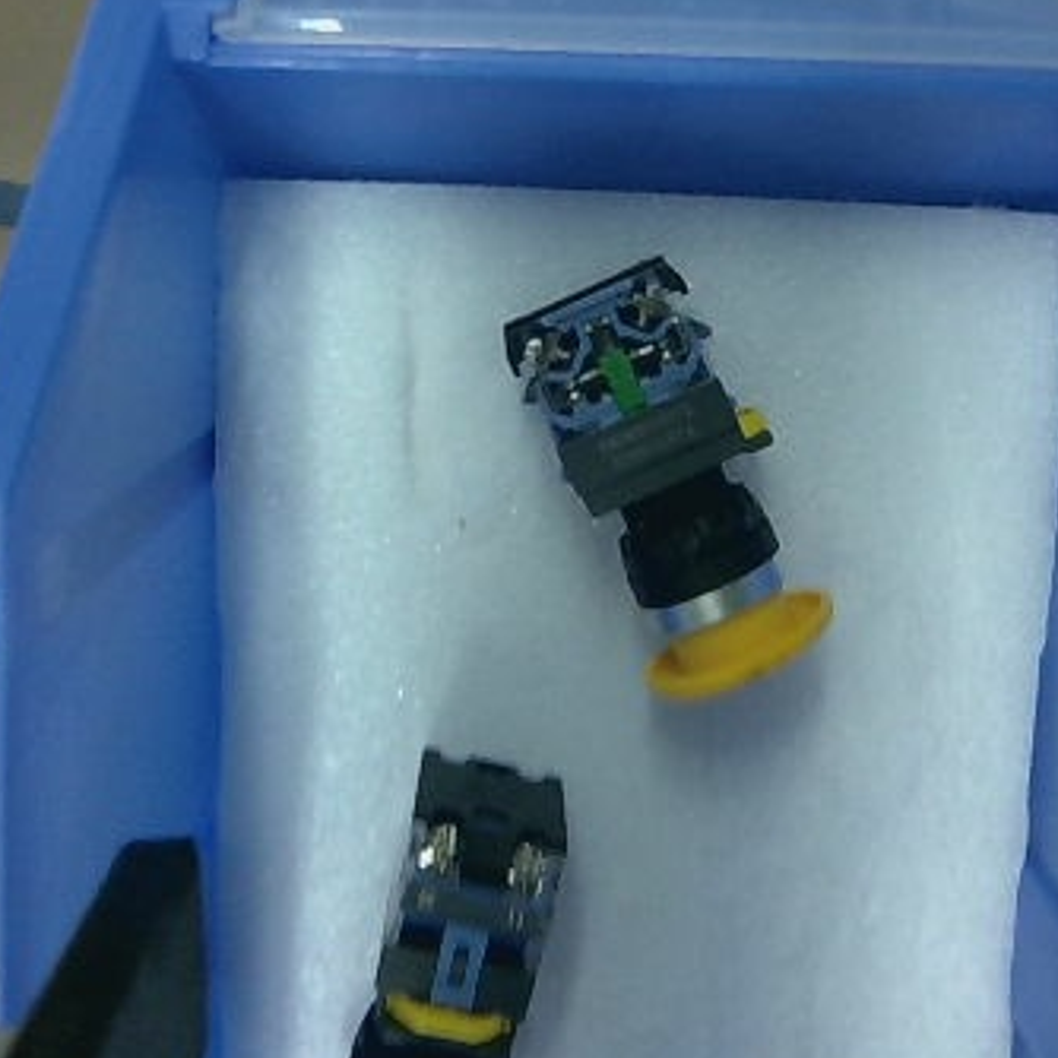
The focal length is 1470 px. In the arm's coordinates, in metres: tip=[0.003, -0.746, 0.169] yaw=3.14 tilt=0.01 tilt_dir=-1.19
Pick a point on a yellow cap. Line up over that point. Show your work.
Yellow cap: pixel (752, 644)
Going straight down, the gripper lands at: (589, 562)
Offset right in the image ≈ 0.029 m
Offset up in the image ≈ -0.009 m
Image right, in the arm's axes = (cos(yaw), sin(yaw)) = (cos(3.14), sin(3.14)) = (-1.000, 0.002)
Image up, in the arm's axes = (-sin(yaw), cos(yaw)) = (-0.002, -1.000)
Move = offset right · image right + offset up · image up = 0.029 · (-1.000, 0.002) + (-0.009) · (-0.002, -1.000) = (-0.029, 0.009) m
Target = tip + move = (0.003, -0.746) + (-0.029, 0.009) = (-0.026, -0.737) m
Distance to move = √((-0.029)² + 0.009²) = 0.030 m
Lined up before the move (within 0.02 m)? 0.030 ≥ 0.02, so no
